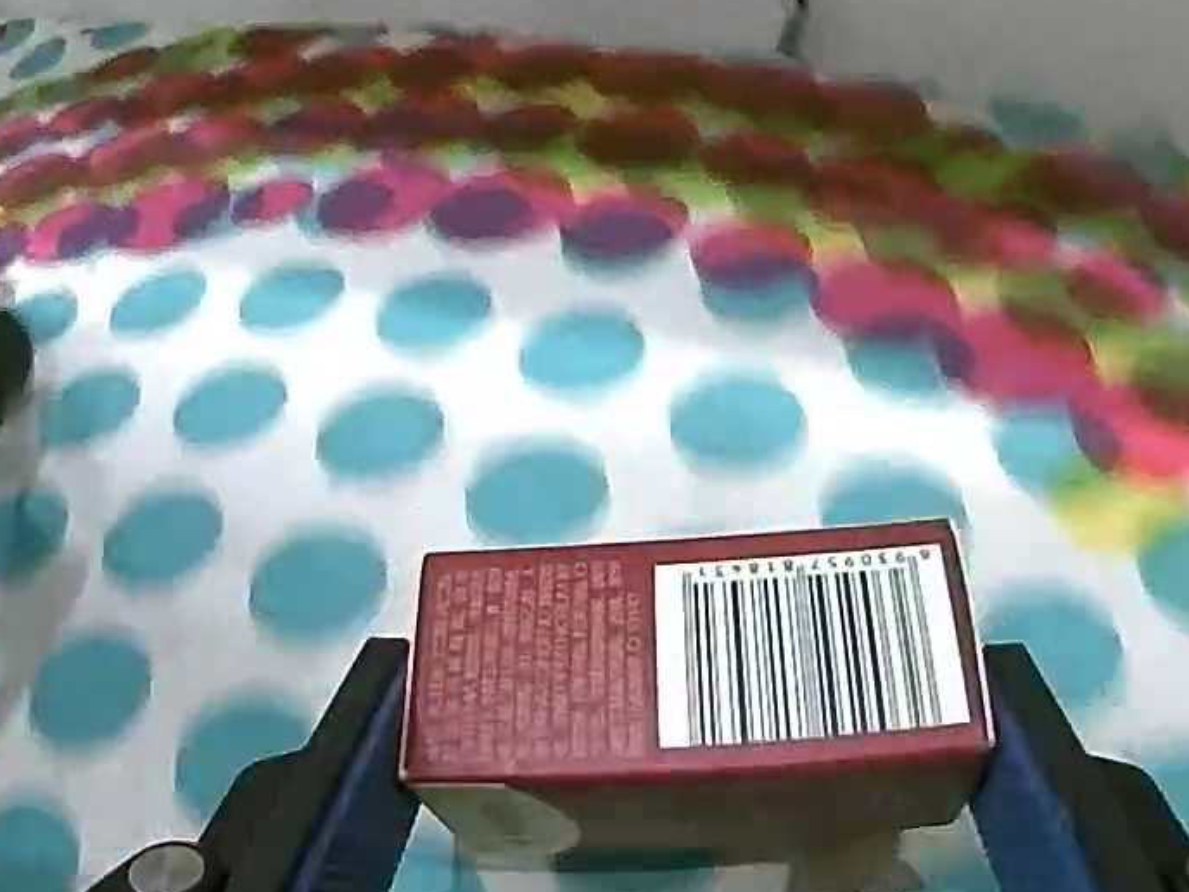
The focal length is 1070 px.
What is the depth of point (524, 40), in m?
0.30
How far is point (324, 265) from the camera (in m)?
0.23
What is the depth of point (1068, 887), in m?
0.08
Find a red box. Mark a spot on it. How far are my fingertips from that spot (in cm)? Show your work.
Where the fingertips would meet: at (706, 683), depth ≈ 12.9 cm
Red box: at (731, 694), depth ≈ 10.3 cm
Forward = object depth − fingertip depth = 10.3 − 12.9 = -2.6 cm
Right of the fingertips ≈ 0.2 cm
Down from the fingertips ≈ -0.6 cm
Straight-line distance = √(forward² + right² + down²) = √((-2.6)² + 0.2² + (-0.6)²) = 2.7 cm
